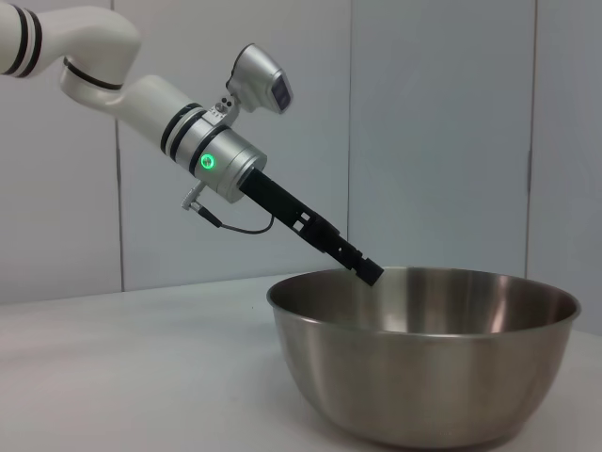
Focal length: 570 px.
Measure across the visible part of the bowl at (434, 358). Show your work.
Actual span ≈ 17.5 cm
Edges: (285, 357), (562, 357)
Span in the image = 562 - 285 = 277 px
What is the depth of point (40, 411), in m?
0.444
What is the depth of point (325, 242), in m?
0.503
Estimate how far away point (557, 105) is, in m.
0.649
